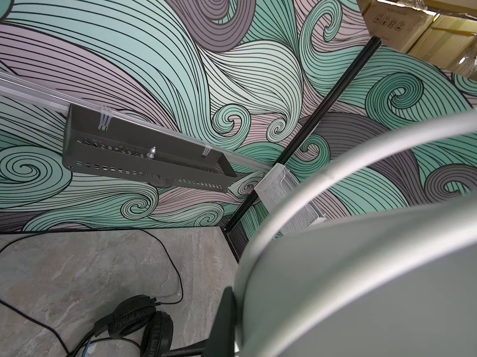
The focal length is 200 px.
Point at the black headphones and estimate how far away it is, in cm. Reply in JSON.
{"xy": [136, 314], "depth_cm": 48.3}
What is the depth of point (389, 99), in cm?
67.0
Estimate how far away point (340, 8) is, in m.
0.59
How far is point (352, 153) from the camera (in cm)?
6.8
